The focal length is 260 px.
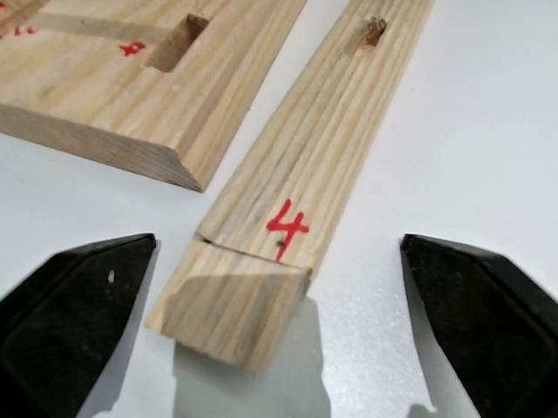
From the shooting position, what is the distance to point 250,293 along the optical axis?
0.262 feet

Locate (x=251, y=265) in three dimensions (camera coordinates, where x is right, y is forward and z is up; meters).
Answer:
(-0.009, 0.084, -0.013)

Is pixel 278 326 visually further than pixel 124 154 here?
No

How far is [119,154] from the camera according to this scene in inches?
4.21

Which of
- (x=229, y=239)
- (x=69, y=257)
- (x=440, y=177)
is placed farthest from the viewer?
(x=440, y=177)

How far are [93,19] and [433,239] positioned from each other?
17.9 centimetres

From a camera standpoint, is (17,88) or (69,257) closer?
(69,257)

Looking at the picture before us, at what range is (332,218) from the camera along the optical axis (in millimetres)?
94

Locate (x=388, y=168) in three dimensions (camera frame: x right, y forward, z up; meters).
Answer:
(0.047, 0.113, 0.024)

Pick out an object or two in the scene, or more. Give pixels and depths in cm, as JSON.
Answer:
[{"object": "loose leg", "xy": [323, 148], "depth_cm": 10.3}]

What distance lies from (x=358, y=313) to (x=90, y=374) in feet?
0.259

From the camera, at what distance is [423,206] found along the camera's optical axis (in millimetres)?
106

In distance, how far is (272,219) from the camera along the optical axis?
0.296ft

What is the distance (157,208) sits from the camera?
109 mm

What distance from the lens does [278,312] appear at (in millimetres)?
78

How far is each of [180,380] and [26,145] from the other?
133mm

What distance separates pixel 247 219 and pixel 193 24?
0.103 meters

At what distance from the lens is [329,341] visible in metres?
0.087
